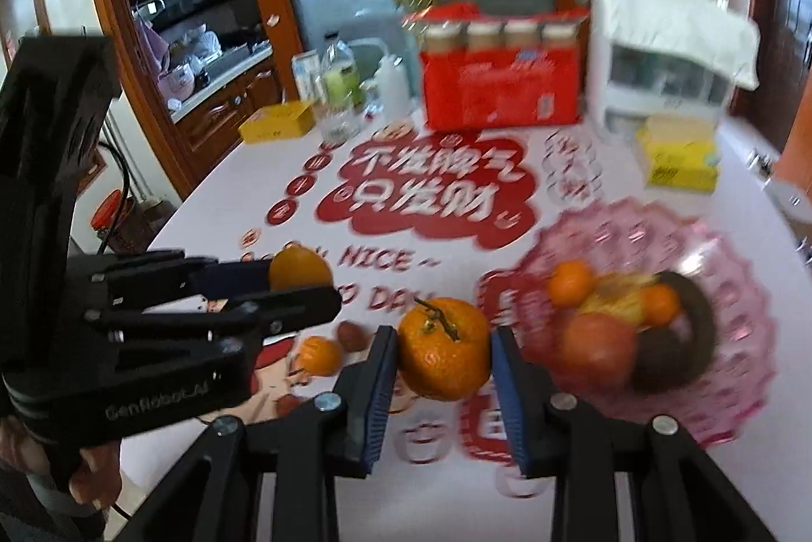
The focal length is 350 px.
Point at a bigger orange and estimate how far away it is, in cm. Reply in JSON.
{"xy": [444, 334], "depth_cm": 11.1}
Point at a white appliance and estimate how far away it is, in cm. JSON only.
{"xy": [664, 49], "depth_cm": 36.8}
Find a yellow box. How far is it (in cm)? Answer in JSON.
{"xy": [674, 149], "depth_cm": 42.7}
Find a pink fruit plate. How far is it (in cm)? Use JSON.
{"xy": [627, 234], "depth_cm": 34.6}
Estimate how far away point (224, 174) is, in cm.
62.6
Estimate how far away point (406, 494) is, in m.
0.233
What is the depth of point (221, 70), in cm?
131.1
